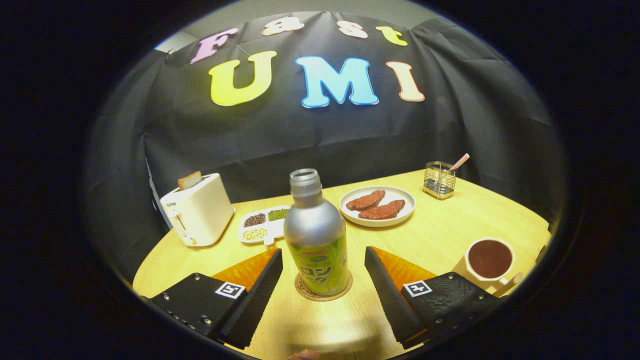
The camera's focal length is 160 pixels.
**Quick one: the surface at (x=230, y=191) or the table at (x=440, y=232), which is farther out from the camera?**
the surface at (x=230, y=191)

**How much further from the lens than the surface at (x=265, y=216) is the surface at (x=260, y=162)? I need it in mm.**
185 mm

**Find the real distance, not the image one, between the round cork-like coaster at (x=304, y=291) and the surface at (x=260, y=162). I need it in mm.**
545 mm

